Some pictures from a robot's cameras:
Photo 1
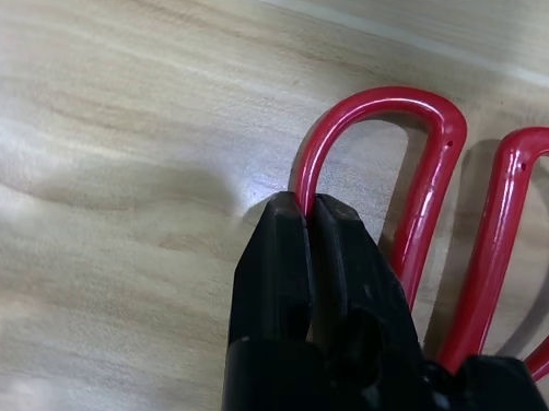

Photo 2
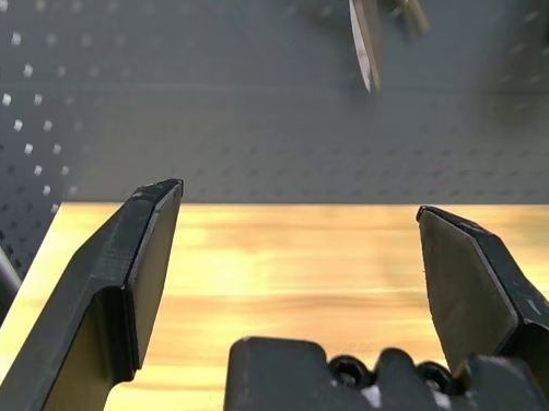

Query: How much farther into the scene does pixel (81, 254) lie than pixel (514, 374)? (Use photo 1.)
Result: around 6.2 centimeters
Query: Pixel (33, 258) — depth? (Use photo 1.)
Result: around 12.7 centimeters
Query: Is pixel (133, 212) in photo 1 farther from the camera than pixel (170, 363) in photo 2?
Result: no
